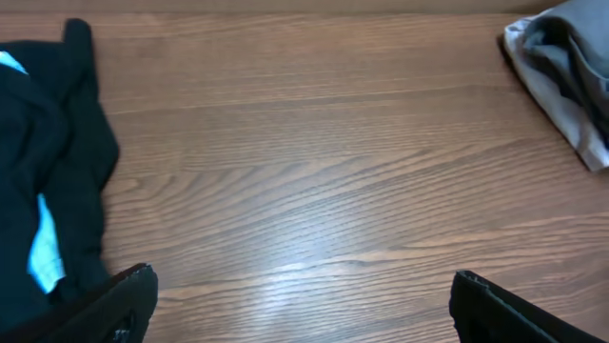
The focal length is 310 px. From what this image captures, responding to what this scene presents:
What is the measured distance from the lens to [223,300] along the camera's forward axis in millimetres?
311

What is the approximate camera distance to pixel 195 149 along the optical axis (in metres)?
0.37

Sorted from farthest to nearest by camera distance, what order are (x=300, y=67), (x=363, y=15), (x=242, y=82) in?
(x=363, y=15), (x=300, y=67), (x=242, y=82)

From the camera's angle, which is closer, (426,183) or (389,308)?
(389,308)

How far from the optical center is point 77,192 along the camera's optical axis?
0.949ft

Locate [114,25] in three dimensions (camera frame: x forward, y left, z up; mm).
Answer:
(419, 261, 201)

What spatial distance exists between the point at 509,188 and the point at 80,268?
50.4 cm

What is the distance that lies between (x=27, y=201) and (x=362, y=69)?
16.52 inches

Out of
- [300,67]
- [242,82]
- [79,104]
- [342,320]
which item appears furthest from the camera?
[300,67]

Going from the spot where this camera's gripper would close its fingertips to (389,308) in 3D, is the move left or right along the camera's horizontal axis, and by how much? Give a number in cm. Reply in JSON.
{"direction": "right", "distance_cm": 9.3}

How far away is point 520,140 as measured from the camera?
459 millimetres

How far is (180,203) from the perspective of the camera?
0.34 meters

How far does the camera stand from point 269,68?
1.421 ft

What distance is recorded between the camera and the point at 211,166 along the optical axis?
0.36 meters

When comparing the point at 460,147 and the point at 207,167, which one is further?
the point at 460,147

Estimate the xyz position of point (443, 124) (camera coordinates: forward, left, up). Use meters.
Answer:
(0.446, -0.200, 0.070)

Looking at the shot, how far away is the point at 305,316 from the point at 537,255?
305 mm

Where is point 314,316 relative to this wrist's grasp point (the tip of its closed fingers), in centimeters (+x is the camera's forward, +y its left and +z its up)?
(22.4, -1.0, -11.5)

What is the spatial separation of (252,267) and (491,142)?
1.237 ft

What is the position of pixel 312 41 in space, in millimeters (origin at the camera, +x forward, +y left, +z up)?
(465, -11, 198)

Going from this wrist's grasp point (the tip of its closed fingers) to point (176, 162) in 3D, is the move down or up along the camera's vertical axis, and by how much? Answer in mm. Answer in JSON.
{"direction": "up", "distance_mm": 45}

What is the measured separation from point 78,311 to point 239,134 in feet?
1.09

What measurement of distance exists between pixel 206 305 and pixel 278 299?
7.2cm

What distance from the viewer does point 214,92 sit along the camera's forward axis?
0.40m

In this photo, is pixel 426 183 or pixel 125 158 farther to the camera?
pixel 426 183

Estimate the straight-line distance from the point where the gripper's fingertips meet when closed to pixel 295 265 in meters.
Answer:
0.25

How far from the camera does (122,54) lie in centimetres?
40.3
